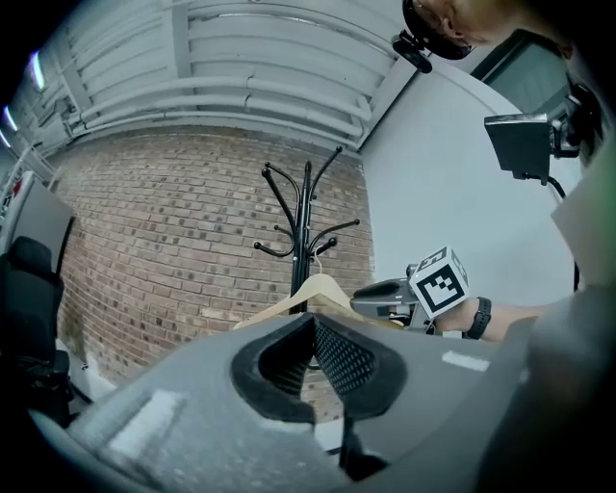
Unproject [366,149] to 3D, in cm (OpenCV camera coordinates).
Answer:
(58.2, -97.0, 127.2)

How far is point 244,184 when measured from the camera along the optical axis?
88.1 cm

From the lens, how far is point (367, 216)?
111.1cm

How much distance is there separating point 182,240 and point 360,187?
1373 millimetres

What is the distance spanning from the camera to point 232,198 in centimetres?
82.8

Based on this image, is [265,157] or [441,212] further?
[265,157]

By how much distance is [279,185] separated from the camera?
956mm

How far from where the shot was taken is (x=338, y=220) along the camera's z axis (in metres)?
1.010

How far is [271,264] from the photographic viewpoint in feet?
2.597

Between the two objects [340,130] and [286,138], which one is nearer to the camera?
[340,130]

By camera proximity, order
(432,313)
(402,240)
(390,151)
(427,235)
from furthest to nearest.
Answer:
(390,151)
(402,240)
(427,235)
(432,313)

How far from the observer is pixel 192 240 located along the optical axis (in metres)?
0.687

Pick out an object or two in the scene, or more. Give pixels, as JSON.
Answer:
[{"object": "hanger", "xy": [313, 286]}]

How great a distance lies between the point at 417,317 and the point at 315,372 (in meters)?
0.806

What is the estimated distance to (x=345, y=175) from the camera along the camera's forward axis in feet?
3.882

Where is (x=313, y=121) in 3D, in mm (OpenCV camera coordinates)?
(33, -995, 967)

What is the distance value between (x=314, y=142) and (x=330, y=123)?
0.287 m

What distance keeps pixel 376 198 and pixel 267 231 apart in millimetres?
874
